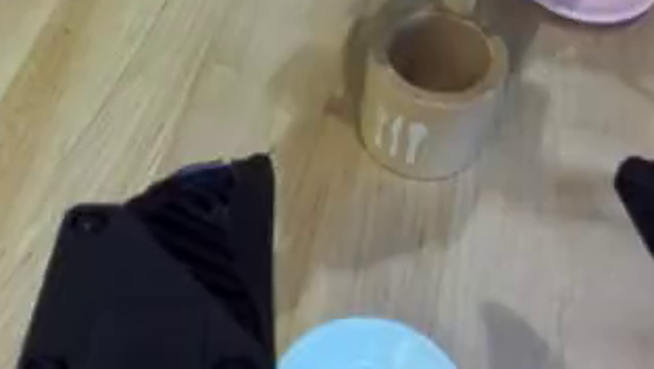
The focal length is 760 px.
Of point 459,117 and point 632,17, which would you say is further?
point 632,17

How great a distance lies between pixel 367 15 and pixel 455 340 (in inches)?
7.15

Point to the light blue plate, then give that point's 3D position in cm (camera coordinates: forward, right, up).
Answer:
[367, 357], at (30.8, 1.6, -6.8)

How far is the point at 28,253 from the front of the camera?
1.084ft

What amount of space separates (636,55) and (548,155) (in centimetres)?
8.5

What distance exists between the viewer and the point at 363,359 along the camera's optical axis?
308 mm

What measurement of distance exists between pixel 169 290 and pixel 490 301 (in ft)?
0.752

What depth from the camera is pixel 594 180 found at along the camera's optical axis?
363mm

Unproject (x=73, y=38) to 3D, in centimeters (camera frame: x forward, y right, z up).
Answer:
(39.4, -13.6, 7.8)

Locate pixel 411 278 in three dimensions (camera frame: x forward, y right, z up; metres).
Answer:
(0.334, 0.036, -0.040)

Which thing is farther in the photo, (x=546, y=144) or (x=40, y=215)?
(x=546, y=144)

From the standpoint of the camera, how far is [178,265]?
128 millimetres

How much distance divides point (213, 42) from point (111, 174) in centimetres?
9.3

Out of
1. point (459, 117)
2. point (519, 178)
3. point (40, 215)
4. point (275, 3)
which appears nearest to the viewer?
point (459, 117)

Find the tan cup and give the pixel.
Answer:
(434, 92)

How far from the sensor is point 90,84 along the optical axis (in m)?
0.379

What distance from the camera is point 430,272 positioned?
0.335 meters

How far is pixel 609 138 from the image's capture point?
375 mm

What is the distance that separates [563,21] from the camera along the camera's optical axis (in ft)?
1.356
